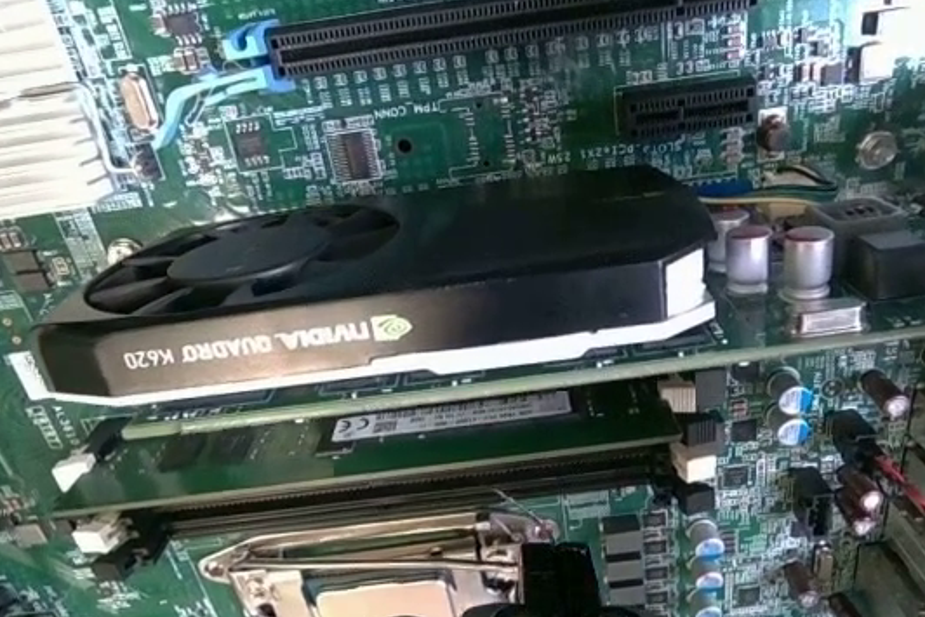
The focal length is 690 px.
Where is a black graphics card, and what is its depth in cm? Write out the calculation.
Position in the image: (379, 289)
Edge pixels: (38, 324), (706, 244)
Span in the image = √((706 − 38)² + (324 − 244)²) = 673 px
True span ≈ 8.6 cm
Depth = focal length × true span / span in the image = 690 × 8.6 / 673 = 8.8 cm
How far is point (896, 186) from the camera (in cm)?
14.7
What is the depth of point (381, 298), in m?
0.08
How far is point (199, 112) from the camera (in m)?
0.14
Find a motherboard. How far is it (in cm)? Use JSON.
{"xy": [466, 124], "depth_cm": 14.1}
